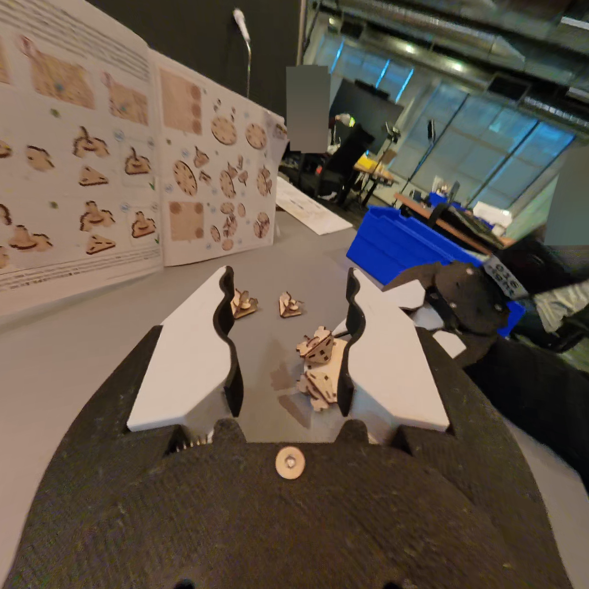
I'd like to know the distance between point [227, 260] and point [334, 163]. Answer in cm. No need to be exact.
211 cm
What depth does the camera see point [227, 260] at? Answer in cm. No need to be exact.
31 cm
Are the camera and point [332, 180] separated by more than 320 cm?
no
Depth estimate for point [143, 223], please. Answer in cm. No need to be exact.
21 cm
